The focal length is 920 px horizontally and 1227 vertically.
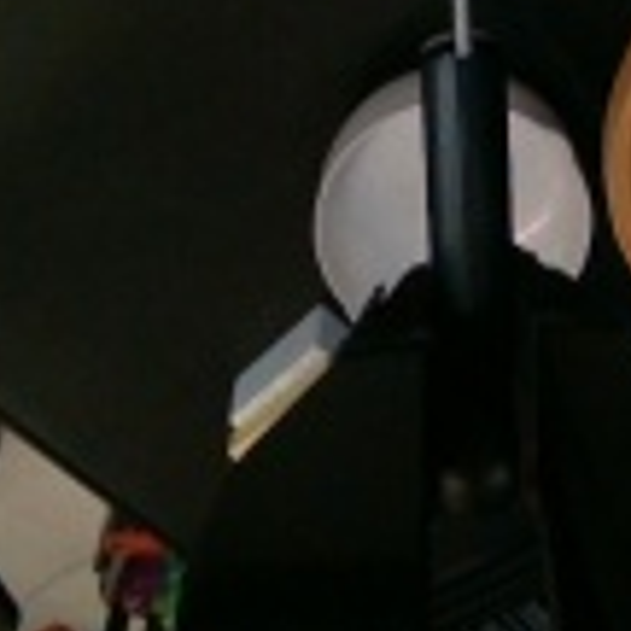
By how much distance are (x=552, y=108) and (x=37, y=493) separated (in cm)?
171.7

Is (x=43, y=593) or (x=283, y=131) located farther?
(x=43, y=593)

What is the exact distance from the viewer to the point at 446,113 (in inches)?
4.80

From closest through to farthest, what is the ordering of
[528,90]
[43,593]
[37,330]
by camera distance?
[528,90]
[37,330]
[43,593]

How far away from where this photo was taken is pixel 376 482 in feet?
0.29

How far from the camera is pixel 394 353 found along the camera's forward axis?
0.11m

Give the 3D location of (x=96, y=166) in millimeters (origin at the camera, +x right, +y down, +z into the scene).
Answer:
(-98, -51, 428)

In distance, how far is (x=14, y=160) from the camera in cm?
43.4

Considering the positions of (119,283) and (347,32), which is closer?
(347,32)

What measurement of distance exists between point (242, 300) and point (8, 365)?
0.471 ft

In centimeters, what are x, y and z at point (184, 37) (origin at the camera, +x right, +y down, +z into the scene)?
(-5.3, -8.6, 38.0)

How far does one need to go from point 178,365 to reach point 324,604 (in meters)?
0.43

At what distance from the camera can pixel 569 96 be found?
368 millimetres

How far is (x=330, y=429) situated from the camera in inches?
3.86

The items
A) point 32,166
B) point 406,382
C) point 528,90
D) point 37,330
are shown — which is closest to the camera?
point 406,382

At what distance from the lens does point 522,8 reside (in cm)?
34.8

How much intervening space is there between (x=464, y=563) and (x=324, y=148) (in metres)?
0.26

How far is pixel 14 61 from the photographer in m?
0.40

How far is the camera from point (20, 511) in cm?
197.3

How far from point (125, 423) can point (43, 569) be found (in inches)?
65.53

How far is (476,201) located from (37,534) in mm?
2018

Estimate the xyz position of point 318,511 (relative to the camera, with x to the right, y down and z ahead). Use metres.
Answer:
(0.000, 0.013, 0.086)

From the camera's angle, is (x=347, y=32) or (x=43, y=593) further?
(x=43, y=593)
